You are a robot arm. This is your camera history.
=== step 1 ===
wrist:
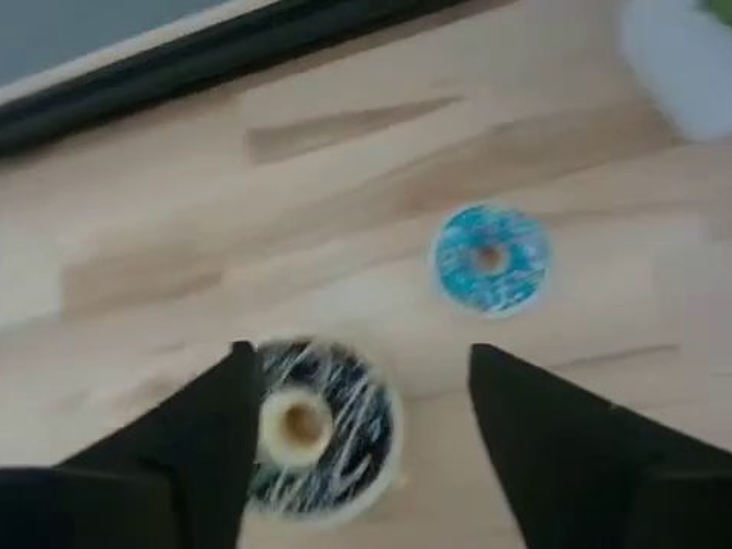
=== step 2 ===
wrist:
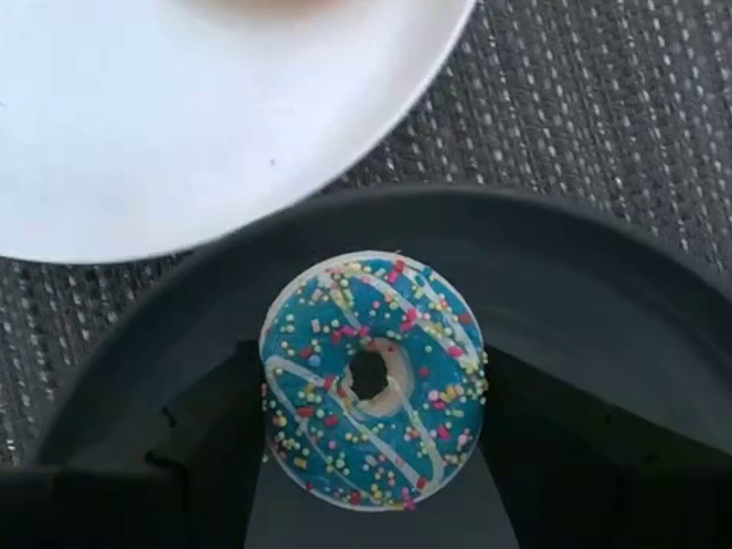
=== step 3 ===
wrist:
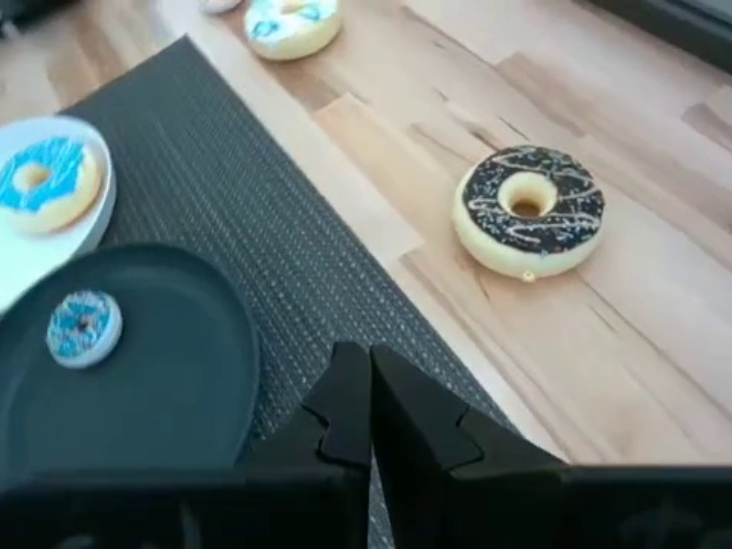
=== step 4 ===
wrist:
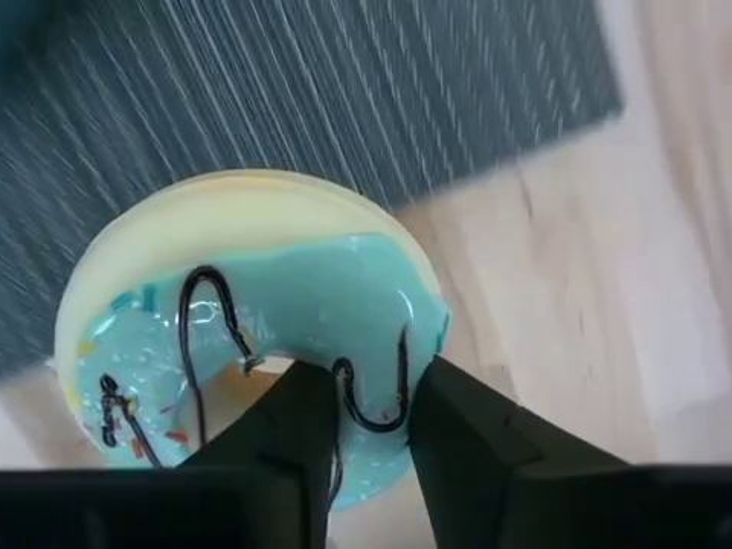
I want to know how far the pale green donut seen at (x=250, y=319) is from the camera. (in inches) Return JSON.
{"value_in": 3.5}
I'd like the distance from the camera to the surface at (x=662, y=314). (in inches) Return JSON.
{"value_in": 7.1}
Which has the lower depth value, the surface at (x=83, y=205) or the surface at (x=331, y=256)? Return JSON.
{"value": "surface at (x=331, y=256)"}
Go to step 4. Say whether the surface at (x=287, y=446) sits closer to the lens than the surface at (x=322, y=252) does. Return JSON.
{"value": true}
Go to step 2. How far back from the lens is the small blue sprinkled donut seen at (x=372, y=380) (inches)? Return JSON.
{"value_in": 3.6}
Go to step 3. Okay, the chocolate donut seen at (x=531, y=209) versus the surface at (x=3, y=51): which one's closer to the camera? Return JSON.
{"value": "chocolate donut seen at (x=531, y=209)"}
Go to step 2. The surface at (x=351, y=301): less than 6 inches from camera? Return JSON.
{"value": true}
